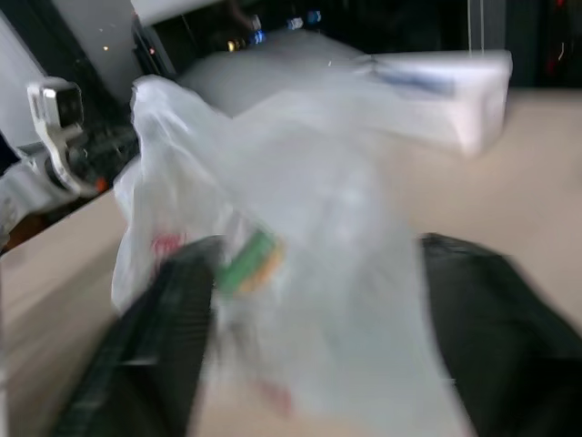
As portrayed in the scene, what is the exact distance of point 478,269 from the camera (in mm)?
74

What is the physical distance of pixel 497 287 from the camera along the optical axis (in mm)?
69

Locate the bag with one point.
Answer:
[300,208]

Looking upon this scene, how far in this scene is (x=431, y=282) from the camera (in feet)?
0.300

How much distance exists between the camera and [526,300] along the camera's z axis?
65 mm

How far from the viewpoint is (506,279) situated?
2.75 inches

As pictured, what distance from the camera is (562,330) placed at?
0.203 feet

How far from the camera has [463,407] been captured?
0.075 metres

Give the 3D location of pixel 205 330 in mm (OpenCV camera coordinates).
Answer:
(-18, 26, 82)

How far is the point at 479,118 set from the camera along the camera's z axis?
404 mm

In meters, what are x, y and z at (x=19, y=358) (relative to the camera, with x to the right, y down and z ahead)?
(-0.328, 0.172, 0.436)
